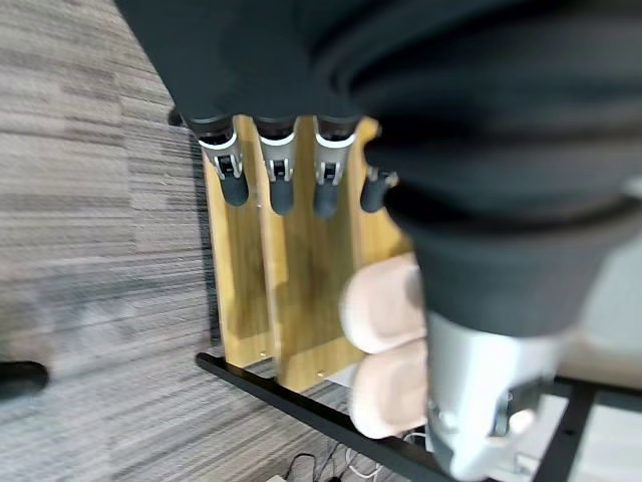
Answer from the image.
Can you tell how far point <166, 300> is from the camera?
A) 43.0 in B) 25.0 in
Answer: B
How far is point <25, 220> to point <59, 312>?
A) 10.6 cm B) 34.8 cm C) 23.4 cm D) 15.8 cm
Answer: D
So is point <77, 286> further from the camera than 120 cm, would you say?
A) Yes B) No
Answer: B
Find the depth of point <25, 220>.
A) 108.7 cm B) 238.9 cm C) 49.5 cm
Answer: C
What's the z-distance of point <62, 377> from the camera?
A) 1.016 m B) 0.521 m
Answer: B
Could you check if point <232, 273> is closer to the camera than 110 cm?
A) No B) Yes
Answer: B
